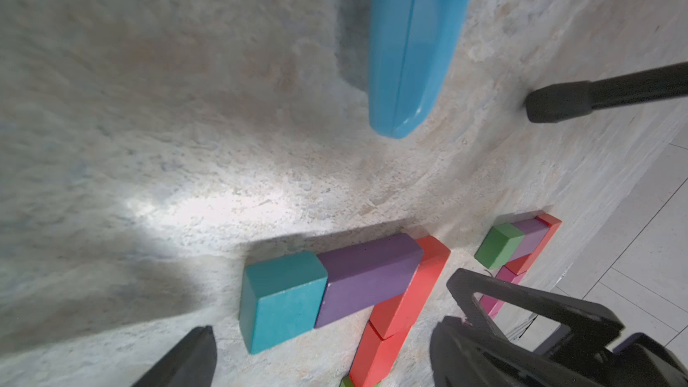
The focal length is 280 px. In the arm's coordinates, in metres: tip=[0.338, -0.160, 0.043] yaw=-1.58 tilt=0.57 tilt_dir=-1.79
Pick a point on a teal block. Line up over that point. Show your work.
Teal block: at (281, 297)
Where the gripper would land: (305, 302)
Gap right in the picture ≈ -0.009 m
Gap up in the picture ≈ 0.010 m
Picture right, in the arm's axes = (cos(yaw), sin(yaw)) = (cos(-1.58), sin(-1.58)) = (-0.009, -1.000)
Picture up, in the arm's axes = (-sin(yaw), cos(yaw)) = (1.000, -0.009)
Move = gap right * picture right + gap up * picture up = -0.009 * (-0.009, -1.000) + 0.010 * (1.000, -0.009) = (0.010, 0.009) m
Goal = tip + move = (0.338, -0.160) + (0.010, 0.009) = (0.348, -0.151) m
Length of the move = sqrt(0.010^2 + 0.009^2) = 0.013 m
Lined up before the move (within 0.02 m)? 0.013 < 0.02, so yes
